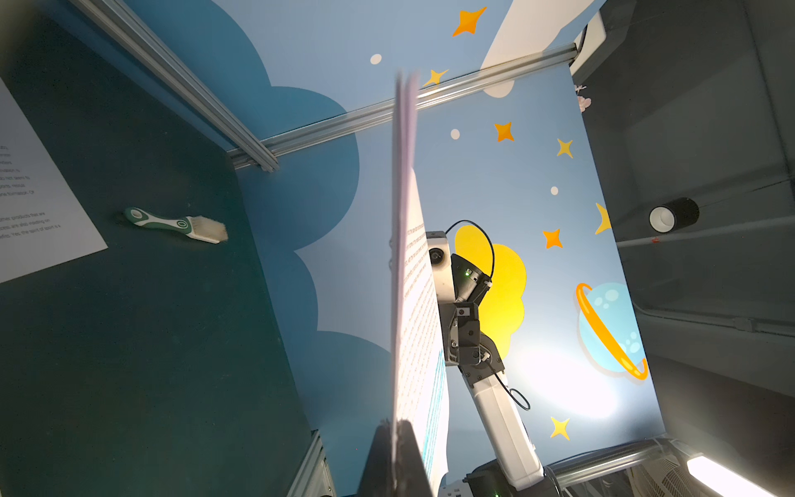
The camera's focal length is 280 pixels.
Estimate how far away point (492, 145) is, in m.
0.741
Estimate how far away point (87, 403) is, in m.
0.260
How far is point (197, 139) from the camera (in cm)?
55.9
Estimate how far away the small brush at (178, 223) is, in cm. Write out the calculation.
Physical size: about 16.5 cm
Edges: (124, 211), (227, 234)
Size in pixels = sqrt((227 - 124)^2 + (234 - 211)^2) = 106 px
Depth = focal length * physical size / size in pixels = 280 * 16.5 / 106 = 43.6 cm
